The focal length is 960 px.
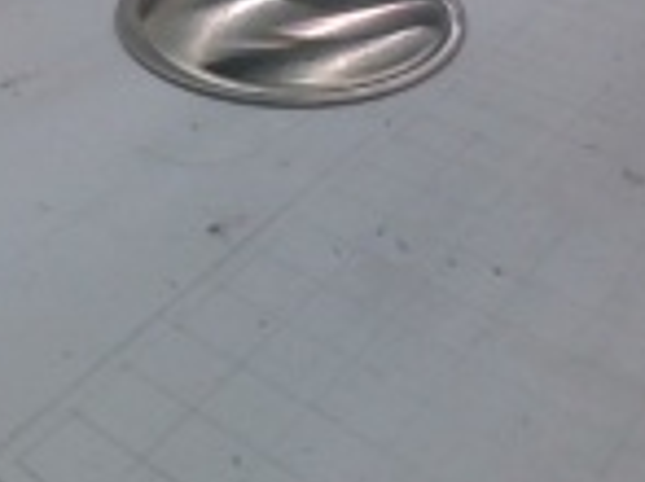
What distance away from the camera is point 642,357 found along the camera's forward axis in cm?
27.0

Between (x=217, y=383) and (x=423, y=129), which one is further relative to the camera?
(x=423, y=129)

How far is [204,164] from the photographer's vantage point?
330 mm

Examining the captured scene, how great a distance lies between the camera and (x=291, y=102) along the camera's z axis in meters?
0.358

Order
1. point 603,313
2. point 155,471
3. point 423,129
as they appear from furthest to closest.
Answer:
point 423,129 > point 603,313 > point 155,471

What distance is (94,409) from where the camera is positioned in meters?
0.249

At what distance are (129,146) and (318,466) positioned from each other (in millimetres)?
149

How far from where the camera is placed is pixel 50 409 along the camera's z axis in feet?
0.813

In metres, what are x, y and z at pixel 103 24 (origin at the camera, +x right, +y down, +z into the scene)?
(-0.093, -0.092, 0.401)

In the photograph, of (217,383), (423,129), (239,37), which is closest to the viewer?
(217,383)

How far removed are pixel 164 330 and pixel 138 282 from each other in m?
0.022

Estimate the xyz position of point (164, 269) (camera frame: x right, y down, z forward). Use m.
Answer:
(-0.048, 0.009, 0.290)

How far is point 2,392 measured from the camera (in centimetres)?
25.1

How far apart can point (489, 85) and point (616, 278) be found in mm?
112

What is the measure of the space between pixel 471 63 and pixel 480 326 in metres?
0.149

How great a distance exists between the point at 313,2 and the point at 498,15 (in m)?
0.083

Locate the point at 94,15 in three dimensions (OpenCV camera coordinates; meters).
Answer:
(-0.098, -0.097, 0.407)

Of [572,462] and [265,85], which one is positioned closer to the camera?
[572,462]

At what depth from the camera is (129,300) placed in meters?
0.279

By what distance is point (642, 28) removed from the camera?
41.6cm

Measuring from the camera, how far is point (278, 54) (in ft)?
1.243

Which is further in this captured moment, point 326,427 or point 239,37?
point 239,37

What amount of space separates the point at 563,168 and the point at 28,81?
20.4cm
